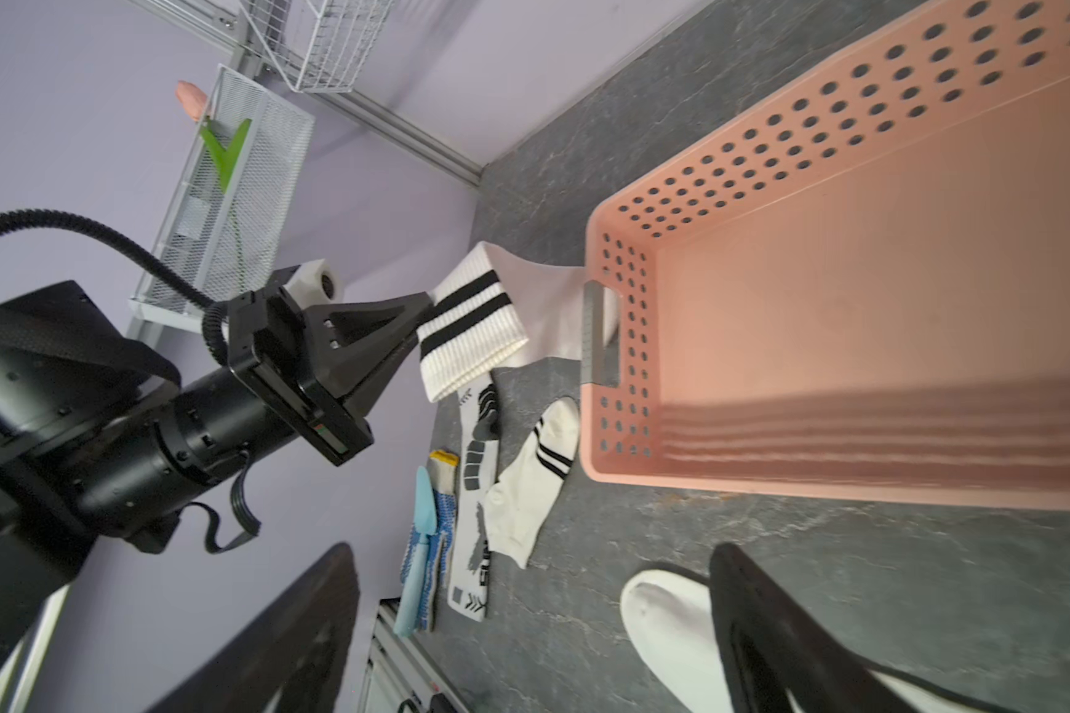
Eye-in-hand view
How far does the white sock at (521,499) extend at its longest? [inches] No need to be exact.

Probably 7 inches.

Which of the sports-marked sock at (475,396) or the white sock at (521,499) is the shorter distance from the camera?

The white sock, by the look of it.

